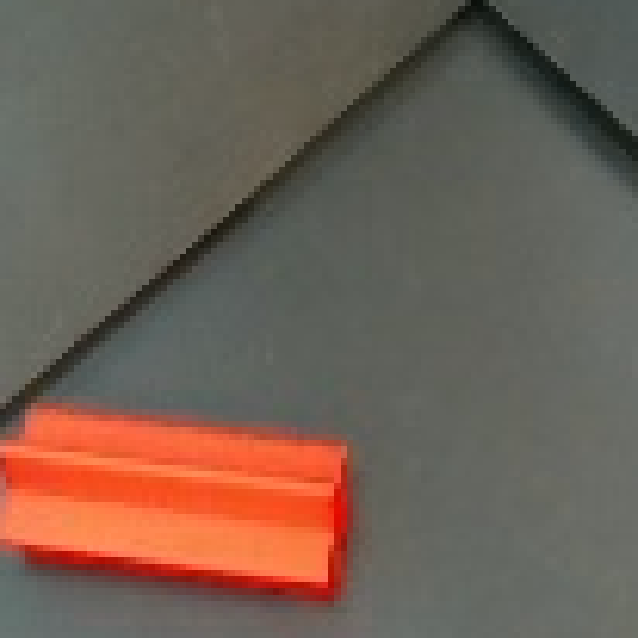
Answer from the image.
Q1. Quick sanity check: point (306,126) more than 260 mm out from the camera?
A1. Yes.

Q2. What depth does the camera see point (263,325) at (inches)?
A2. That's 13.7 in.

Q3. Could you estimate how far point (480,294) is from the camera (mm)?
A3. It's roughly 345 mm from the lens.

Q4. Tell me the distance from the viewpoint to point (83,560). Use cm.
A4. Estimated at 29.8 cm.

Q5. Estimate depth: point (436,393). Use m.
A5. Looks like 0.329 m.

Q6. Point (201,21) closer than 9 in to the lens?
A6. No.

